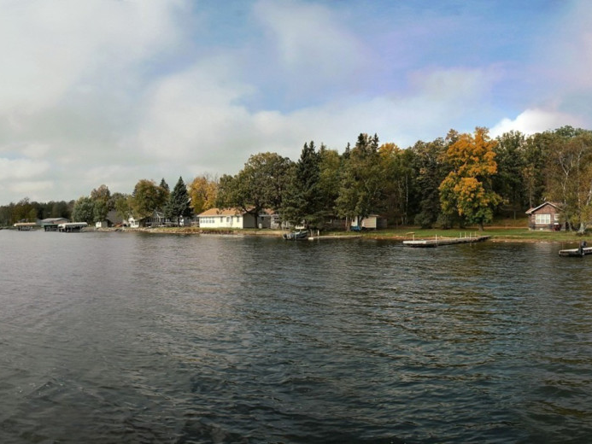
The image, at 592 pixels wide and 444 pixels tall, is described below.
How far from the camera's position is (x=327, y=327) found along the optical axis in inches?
706

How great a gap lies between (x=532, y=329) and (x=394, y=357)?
6.96 meters

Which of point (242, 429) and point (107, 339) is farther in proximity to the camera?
point (107, 339)

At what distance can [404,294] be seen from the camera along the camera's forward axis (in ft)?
82.8

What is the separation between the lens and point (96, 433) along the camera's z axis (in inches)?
368

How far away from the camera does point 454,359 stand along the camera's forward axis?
14.1 metres

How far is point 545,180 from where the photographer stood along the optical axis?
80.6m

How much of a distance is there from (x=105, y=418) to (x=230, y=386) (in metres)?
3.15

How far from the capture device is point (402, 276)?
32.3 meters

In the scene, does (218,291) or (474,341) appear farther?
(218,291)

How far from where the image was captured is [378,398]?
36.5ft

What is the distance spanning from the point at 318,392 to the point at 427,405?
8.81ft

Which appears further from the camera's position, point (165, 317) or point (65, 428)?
point (165, 317)

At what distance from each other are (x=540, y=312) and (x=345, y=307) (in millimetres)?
8814

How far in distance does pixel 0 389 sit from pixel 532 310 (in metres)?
21.0

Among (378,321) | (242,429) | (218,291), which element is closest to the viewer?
(242,429)

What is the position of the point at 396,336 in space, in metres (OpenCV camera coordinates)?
(3.72, 4.25, 16.47)

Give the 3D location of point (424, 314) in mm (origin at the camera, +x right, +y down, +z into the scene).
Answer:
(5806, 4184, 20116)

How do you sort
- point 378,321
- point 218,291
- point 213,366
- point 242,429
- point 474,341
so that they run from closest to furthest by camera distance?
1. point 242,429
2. point 213,366
3. point 474,341
4. point 378,321
5. point 218,291

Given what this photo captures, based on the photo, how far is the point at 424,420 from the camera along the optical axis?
9.99 m

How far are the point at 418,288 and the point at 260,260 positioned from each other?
19997 millimetres

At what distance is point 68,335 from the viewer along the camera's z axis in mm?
16682

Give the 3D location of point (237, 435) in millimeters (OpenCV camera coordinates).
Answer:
(-1217, 4475, 9230)
